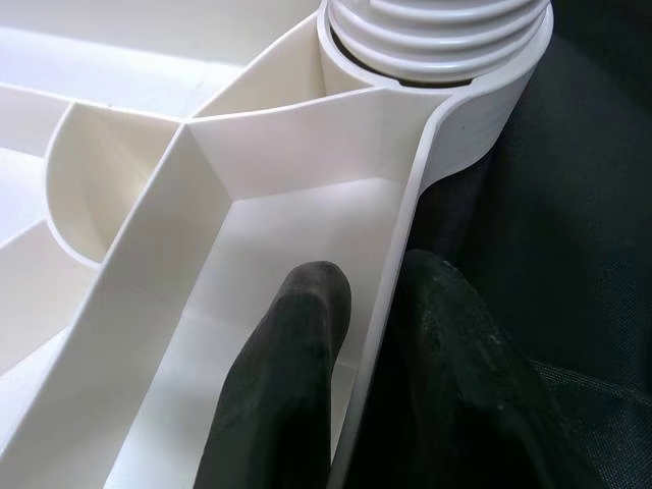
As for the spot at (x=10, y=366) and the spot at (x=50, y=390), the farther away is the spot at (x=10, y=366).
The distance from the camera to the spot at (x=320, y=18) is 11.0 cm.
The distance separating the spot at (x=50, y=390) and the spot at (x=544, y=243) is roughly 12.6 cm.
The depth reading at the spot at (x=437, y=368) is 6.3 cm.
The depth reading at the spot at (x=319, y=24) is 11.0 cm.
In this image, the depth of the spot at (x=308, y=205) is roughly 13.9 cm.
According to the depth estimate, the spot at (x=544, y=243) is 11.1 cm from the camera.
